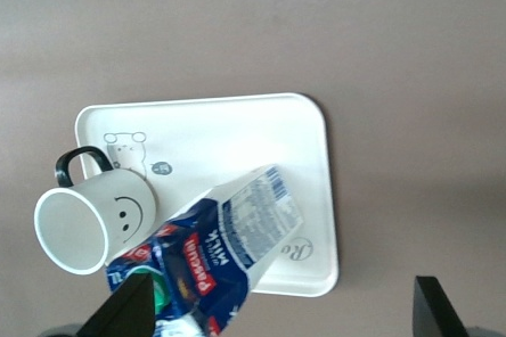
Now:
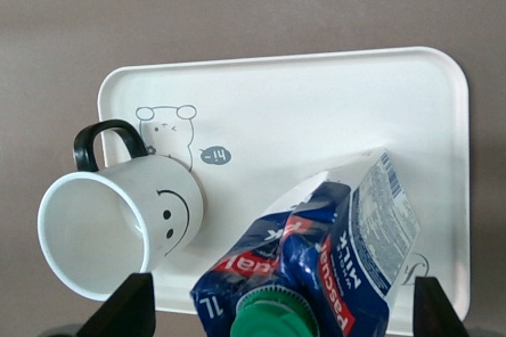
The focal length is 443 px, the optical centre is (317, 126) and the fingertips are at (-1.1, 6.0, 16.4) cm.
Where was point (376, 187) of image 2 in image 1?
[256, 195]
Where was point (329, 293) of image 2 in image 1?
[194, 268]
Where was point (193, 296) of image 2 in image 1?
[106, 272]
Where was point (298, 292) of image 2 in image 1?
[156, 269]
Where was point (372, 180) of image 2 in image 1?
[251, 191]
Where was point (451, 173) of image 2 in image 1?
[320, 181]
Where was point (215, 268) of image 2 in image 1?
[123, 255]
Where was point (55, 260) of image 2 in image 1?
[49, 249]
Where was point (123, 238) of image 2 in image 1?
[94, 232]
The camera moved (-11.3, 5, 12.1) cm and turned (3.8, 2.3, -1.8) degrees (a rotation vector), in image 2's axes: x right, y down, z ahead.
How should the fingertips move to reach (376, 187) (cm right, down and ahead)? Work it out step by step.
In image 1: (256, 195)
Lens distortion: small
Corrected for the turn = (256, 195) rotated by (-3.8, -2.3, 1.8) degrees = (234, 224)
Shift in x = 234 − 376 = -142 px
Pixels from centre = 234 − 317 = -83 px
Depth = (focal length × move right − pixels from centre × move ahead) / shift = (443 × (-11.3) − (-83) × 12.1) / (-142) = (-5005.9 − (-1004.3)) / (-142) = -4001.6 / (-142) = 28.2 cm
Right of the camera = (x − centre x) × depth / focal length = (376 − 317) × 28.2 / 443 = 3.8 cm
Down from the camera = (y − centre y) × depth / focal length = (187 − 126) × 28.2 / 443 = 3.9 cm
Offset = (right, down, depth) − fingertips = (3.8, 3.9, 28.2) − (-1.1, 6.0, 16.4) = (4.9, -2.1, 11.8) cm
Is that point where the fingertips would close? no
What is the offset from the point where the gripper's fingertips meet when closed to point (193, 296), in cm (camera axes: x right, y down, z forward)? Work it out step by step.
In image 1: (106, 272)
Lens distortion: small
Corrected for the turn = (106, 272) rotated by (-3.8, -2.3, 1.8) degrees = (73, 301)
Shift in x = 73 − 193 = -120 px
Pixels from centre = 73 − 317 = -244 px
Depth = (focal length × move right − pixels from centre × move ahead) / shift = (443 × (-11.3) − (-244) × 12.1) / (-120) = (-5005.9 − (-2952.4)) / (-120) = -2053.5 / (-120) = 17.1 cm
Right of the camera = (x − centre x) × depth / focal length = (193 − 317) × 17.1 / 443 = -4.8 cm
Down from the camera = (y − centre y) × depth / focal length = (296 − 126) × 17.1 / 443 = 6.6 cm
Offset = (right, down, depth) − fingertips = (-4.8, 6.6, 17.1) − (-1.1, 6.0, 16.4) = (-3.7, 0.6, 0.7) cm
Is that point where the fingertips would close? maybe
